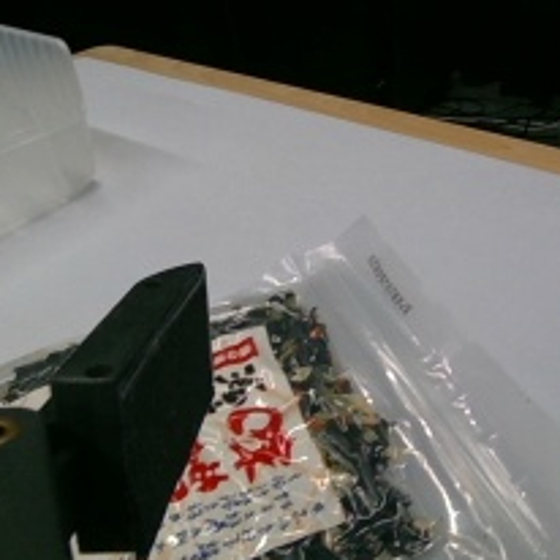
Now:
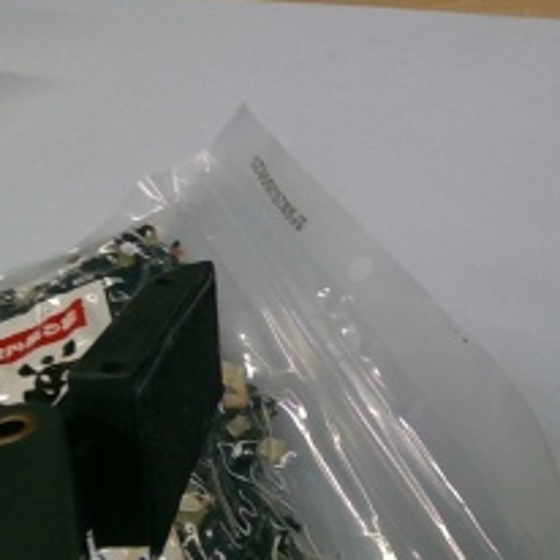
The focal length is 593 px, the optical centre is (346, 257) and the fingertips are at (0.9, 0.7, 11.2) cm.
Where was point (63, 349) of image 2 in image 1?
[245, 369]
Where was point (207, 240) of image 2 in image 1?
[335, 310]
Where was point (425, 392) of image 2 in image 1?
[500, 430]
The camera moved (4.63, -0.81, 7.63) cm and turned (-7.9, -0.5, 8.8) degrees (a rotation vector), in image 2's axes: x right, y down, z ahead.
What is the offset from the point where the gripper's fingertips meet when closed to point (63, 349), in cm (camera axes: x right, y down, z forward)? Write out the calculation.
Same point in image 1: (245, 369)
Lens distortion: small
Corrected for the turn = (245, 369) rotated by (7.9, 0.5, -8.8) degrees = (264, 300)
Shift in x = 264 - 63 = 201 px
Pixels from centre = 264 - 346 = -82 px
Depth = (focal length * move right - pixels from centre * move ahead) / shift = (593 * 4.63 - (-82) * 7.63) / 201 = (2745.59 - (-625.66)) / 201 = 3371.25 / 201 = 16.8 cm
Right of the camera = (x - centre x) * depth / focal length = (63 - 346) * 16.8 / 593 = -8.0 cm
Down from the camera = (y - centre y) * depth / focal length = (349 - 257) * 16.8 / 593 = 2.6 cm
From the fingertips = (right, down, depth) - fingertips = (-8.0, 2.6, 16.8) - (0.9, 0.7, 11.2) = (-8.9, 1.9, 5.6) cm
Would closing now pinch that exact spot? no
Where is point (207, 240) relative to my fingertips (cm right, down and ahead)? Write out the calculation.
Same point in image 1: (335, 310)
Lens distortion: small
Corrected for the turn = (335, 310) rotated by (7.9, 0.5, -8.8) degrees = (342, 229)
Shift in x = 342 - 207 = 135 px
Pixels from centre = 342 - 346 = -4 px
Depth = (focal length * move right - pixels from centre * move ahead) / shift = (593 * 4.63 - (-4) * 7.63) / 135 = (2745.59 - (-30.52)) / 135 = 2776.11 / 135 = 20.6 cm
Right of the camera = (x - centre x) * depth / focal length = (207 - 346) * 20.6 / 593 = -4.8 cm
Down from the camera = (y - centre y) * depth / focal length = (240 - 257) * 20.6 / 593 = -0.6 cm
From the fingertips = (right, down, depth) - fingertips = (-4.8, -0.6, 20.6) - (0.9, 0.7, 11.2) = (-5.7, -1.3, 9.4) cm
Would closing now pinch that exact spot? no
